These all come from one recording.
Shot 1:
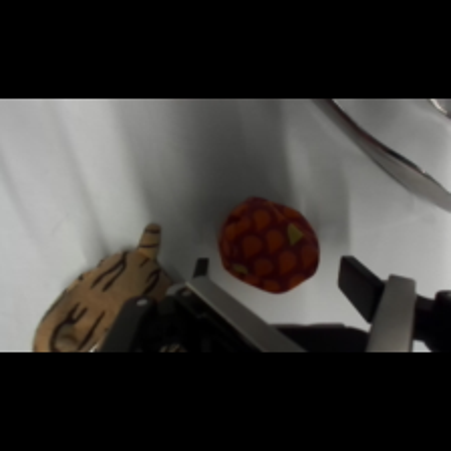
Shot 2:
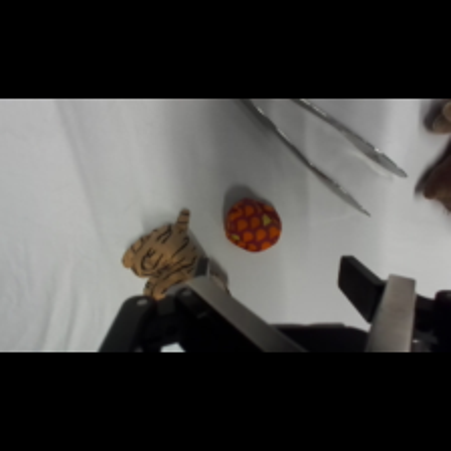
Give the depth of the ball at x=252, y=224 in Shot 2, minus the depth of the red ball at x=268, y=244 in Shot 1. 0.12 meters.
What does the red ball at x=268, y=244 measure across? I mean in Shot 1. 0.06 meters.
